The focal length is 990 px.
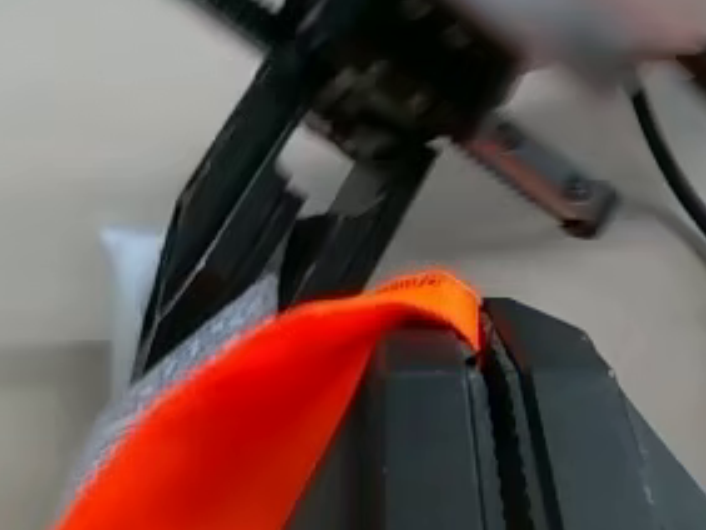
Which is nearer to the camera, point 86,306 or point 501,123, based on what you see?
point 501,123

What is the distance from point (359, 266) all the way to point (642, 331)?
88 mm

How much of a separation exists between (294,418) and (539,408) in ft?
0.111

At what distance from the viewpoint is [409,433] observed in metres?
0.071

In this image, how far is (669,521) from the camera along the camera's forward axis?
0.217 feet

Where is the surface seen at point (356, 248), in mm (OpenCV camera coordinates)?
(1, -3, 200)

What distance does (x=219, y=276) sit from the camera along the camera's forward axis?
0.651 ft

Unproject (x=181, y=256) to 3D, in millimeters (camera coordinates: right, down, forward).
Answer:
(-34, -2, 197)

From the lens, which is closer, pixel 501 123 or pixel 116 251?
pixel 501 123

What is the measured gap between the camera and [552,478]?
6.7 cm

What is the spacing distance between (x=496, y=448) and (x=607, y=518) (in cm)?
1.1

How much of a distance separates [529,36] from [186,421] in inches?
3.64

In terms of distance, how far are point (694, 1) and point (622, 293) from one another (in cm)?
12.1

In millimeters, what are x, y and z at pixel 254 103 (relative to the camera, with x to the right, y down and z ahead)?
(-20, -32, 196)

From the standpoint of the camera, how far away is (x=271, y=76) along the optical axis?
0.643ft

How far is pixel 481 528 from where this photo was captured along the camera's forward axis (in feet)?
0.211

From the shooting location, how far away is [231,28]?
0.654ft

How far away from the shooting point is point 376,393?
76mm

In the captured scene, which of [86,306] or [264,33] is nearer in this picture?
[264,33]

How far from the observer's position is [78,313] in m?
0.255
